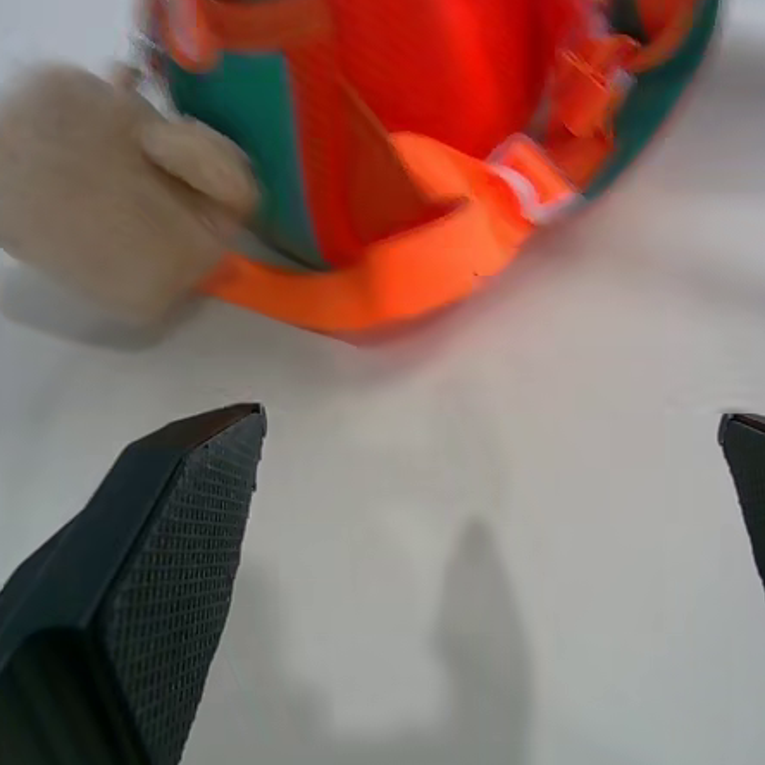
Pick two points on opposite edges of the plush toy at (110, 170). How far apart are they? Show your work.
True size ≈ 6.0 cm
Edge pixels: (36, 271), (155, 111)
Size in the image = √((155 − 36)² + (271 − 111)²) = 199 px
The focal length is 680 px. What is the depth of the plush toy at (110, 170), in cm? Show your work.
Distance from the camera = focal length × true size / size in the image = 680 × 6.0 / 199 = 20.5 cm
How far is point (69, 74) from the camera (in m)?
0.192
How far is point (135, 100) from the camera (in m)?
0.195
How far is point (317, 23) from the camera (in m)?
0.173
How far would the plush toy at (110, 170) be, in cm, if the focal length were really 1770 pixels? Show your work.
Distance from the camera = focal length × true size / size in the image = 1770 × 6.0 / 199 = 53.4 cm
